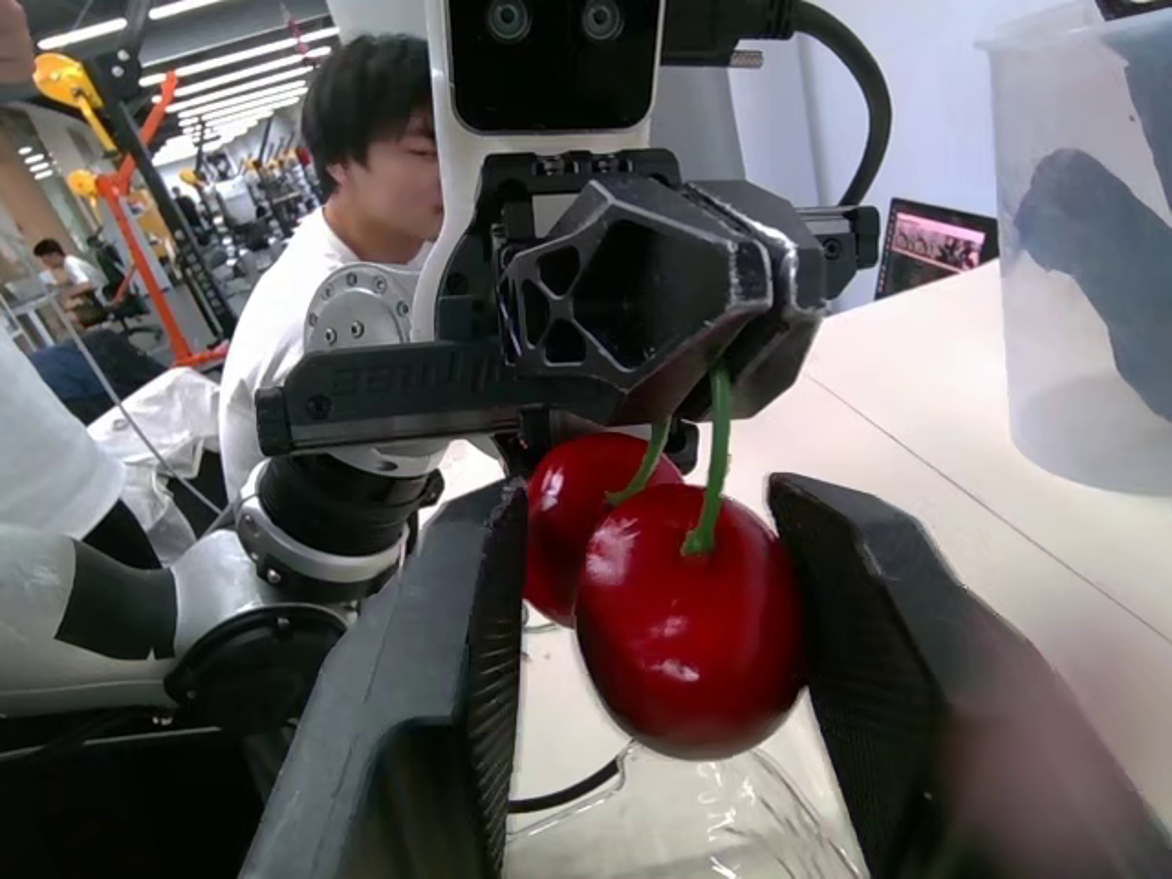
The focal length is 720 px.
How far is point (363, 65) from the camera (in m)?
0.803
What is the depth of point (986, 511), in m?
0.432
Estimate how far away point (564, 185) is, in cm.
13.9
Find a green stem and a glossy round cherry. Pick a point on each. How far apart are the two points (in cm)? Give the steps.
Green stem: at (702, 539), depth ≈ 8.0 cm
Glossy round cherry: at (689, 640), depth ≈ 7.7 cm
Gap in the image plane ≈ 1.1 cm
Depth gap = 8.0 - 7.7 = 0.3 cm
Total distance = √(gap in the image plane² + depth gap²) = √(1.1² + 0.3²) = 1.1 cm
